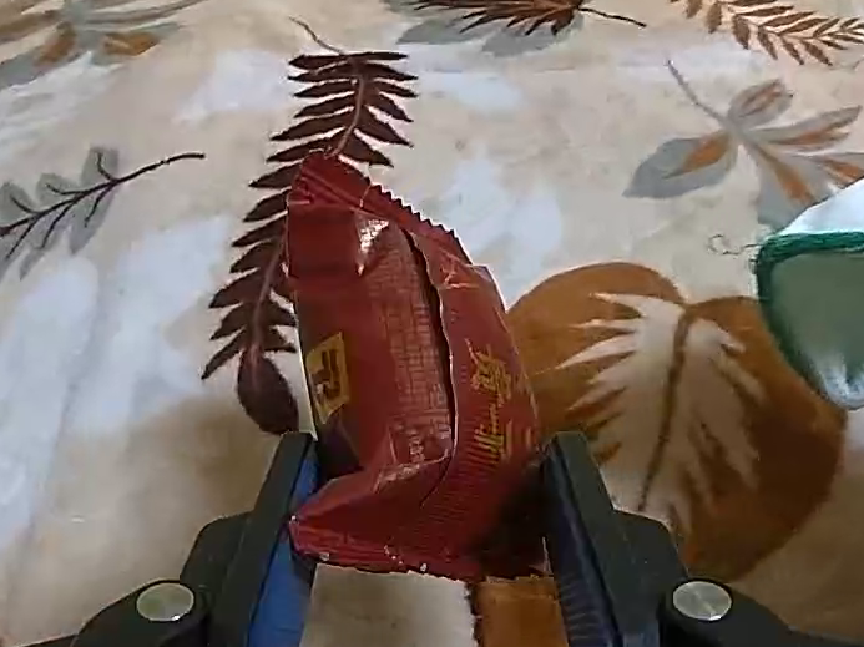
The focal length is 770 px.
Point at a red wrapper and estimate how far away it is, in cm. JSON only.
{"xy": [422, 397], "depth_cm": 10.5}
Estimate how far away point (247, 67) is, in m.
0.320
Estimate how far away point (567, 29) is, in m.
0.418
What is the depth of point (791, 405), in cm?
21.2
